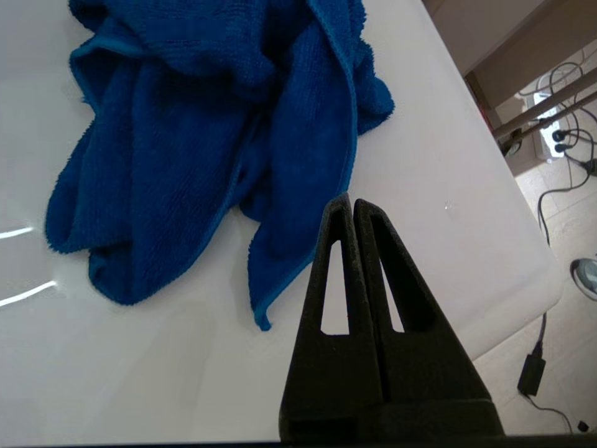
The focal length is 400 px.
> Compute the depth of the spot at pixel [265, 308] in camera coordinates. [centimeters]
The depth is 20.6 centimeters.
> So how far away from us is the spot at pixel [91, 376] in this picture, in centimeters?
Approximately 21.1 centimeters.
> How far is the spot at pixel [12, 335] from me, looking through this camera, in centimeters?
About 20.8 centimeters from the camera.
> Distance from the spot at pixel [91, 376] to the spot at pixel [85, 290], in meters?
Close to 0.044 meters.
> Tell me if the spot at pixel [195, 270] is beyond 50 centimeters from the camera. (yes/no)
No
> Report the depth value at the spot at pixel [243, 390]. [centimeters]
22.2 centimeters, roughly.
